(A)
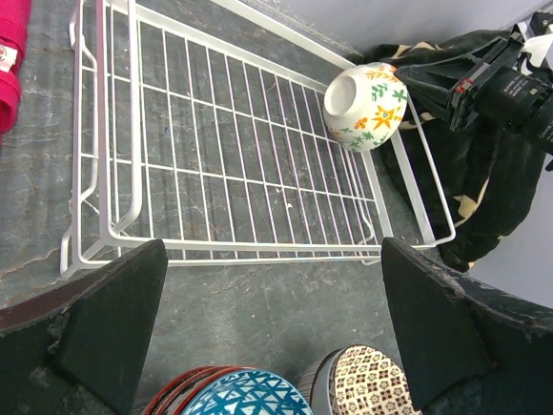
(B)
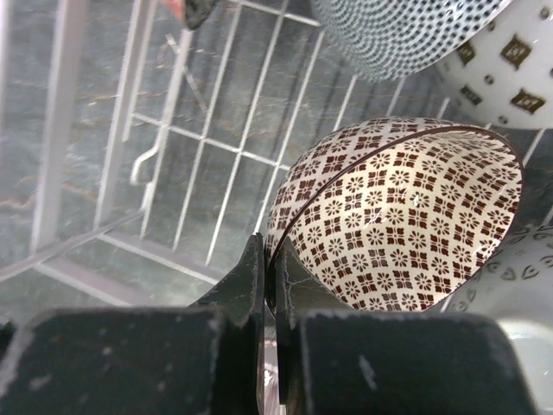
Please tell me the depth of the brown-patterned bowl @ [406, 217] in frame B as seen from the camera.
0.172 m
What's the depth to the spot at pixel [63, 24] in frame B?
0.152 m
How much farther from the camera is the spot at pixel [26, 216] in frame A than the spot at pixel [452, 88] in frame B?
0.127 m
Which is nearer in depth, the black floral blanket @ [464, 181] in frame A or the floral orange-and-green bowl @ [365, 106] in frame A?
The floral orange-and-green bowl
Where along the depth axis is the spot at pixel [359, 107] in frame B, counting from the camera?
0.238 m
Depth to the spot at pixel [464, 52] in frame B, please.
0.130 m
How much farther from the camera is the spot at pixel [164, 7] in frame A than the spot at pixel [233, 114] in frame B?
0.205 m
